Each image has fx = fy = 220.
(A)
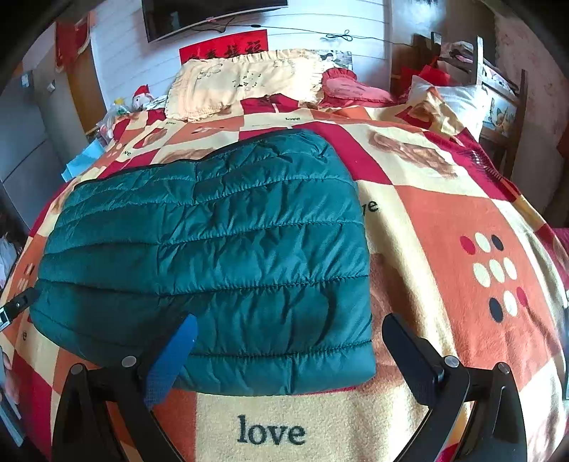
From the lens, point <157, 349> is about 7.1 centimeters away.
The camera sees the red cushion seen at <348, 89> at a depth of 71.4 centimeters.
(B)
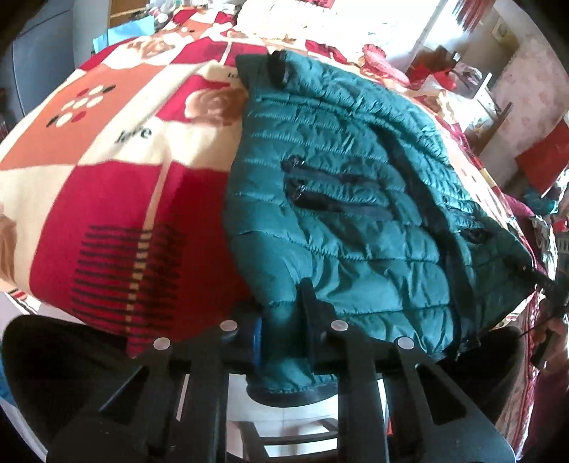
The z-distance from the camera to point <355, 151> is 25.0 centimeters.
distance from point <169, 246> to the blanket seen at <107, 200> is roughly 8.9 centimeters
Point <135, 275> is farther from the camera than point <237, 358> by 7.9 centimeters.
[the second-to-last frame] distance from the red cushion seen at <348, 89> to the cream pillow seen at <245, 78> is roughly 47.7 centimeters
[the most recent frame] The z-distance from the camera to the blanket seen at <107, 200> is 16.2 centimeters.
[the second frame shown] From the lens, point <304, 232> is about 16.2 centimeters away.
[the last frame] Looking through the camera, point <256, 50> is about 49.4 centimeters away.
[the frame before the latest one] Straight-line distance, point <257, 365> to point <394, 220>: 23.5 centimeters.
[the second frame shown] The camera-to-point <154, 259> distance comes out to 15.3 centimeters.
